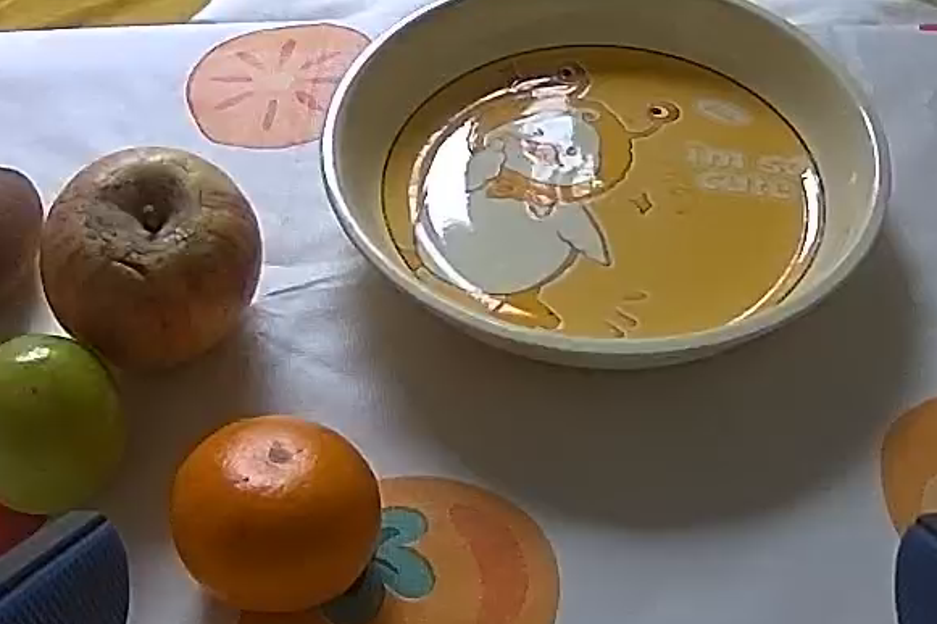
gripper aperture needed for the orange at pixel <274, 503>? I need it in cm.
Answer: 5.6
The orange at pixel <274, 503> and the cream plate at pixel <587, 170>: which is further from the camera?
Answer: cream plate
